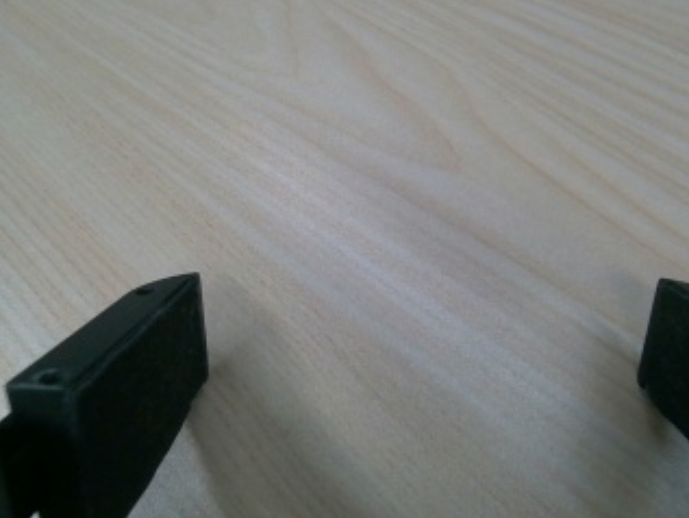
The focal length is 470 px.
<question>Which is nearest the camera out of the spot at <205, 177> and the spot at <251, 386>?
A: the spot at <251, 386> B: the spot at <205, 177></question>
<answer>A</answer>
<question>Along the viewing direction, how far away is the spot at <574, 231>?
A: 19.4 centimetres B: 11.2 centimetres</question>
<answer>B</answer>
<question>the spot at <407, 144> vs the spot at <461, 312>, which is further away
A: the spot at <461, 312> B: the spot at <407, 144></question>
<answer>B</answer>
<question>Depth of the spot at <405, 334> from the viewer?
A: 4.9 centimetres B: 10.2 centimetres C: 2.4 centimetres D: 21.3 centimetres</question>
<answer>B</answer>
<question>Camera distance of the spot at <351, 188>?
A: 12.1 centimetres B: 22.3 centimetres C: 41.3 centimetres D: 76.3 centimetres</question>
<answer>A</answer>
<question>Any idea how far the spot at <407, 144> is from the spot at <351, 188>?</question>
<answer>2.1 centimetres</answer>
